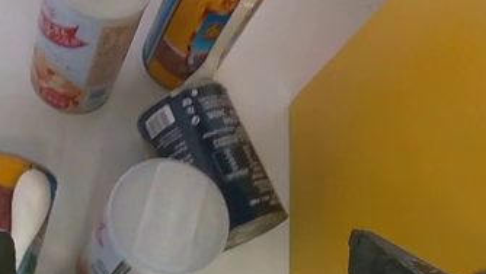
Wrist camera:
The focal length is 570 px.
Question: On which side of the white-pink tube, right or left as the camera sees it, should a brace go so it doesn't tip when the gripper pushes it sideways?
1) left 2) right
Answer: 1)

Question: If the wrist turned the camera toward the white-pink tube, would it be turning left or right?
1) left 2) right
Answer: 1)

